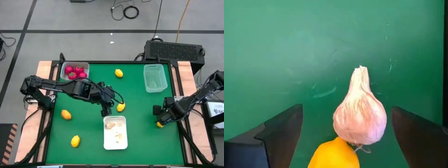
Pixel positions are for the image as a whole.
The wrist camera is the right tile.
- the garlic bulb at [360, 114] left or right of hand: Right
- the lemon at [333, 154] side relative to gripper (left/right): Left
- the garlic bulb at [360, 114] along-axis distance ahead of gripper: 1 centimeter
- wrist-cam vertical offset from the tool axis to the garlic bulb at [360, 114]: Down 1 centimeter
